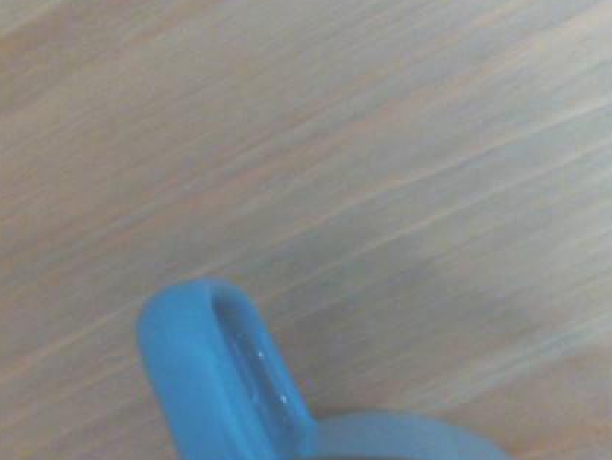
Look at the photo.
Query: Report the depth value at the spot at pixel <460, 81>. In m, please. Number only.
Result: 0.171
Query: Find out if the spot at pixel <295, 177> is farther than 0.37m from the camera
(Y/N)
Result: N
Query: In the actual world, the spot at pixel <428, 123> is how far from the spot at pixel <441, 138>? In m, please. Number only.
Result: 0.004
